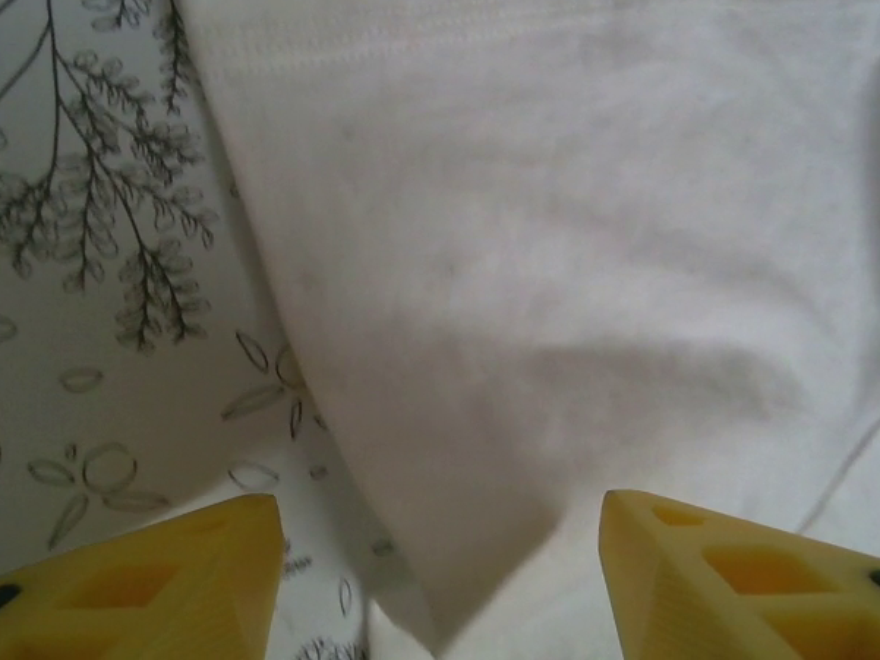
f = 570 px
Along the gripper's pointing direction, how far is the fingertip plane from the cloth at (570, 202)?
a) 28 mm
b) 58 mm
c) 120 mm
Answer: b) 58 mm
pointing line of jaws within 20 mm of the cloth at (570, 202)
a) Yes
b) No
Answer: b) No
